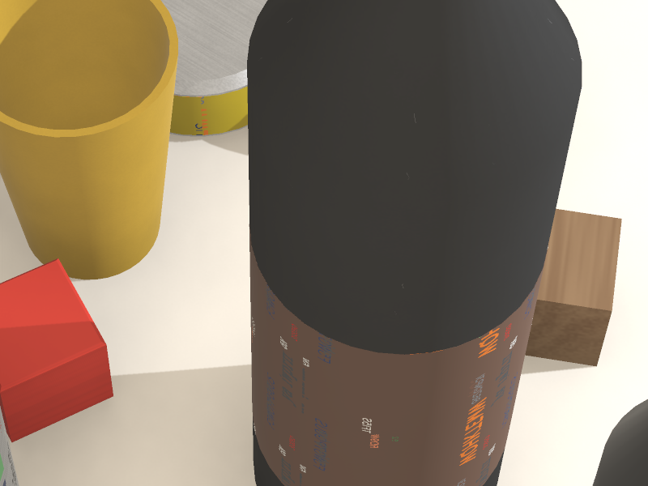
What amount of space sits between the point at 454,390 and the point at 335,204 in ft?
0.335

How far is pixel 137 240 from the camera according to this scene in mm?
756

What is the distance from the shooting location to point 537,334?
740mm

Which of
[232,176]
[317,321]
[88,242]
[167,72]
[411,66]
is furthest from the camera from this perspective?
[232,176]

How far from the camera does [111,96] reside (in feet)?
2.486

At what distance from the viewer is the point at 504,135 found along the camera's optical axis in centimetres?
50.8

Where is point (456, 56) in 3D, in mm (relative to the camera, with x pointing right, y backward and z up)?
(32, -492, 45)

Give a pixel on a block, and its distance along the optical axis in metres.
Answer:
(576, 288), 0.723 metres

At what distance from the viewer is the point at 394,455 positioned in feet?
2.061

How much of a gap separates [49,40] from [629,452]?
0.930 feet

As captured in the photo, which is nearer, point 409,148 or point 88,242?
point 409,148

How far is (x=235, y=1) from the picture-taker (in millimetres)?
797

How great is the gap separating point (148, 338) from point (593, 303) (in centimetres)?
16.5

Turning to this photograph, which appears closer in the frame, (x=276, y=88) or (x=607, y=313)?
(x=276, y=88)

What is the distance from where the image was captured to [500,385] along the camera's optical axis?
0.622m

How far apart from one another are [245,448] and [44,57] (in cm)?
15.9

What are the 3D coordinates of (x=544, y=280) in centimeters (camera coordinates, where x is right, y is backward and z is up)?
(7.9, -72.5, -1.3)

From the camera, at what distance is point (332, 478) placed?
2.133ft
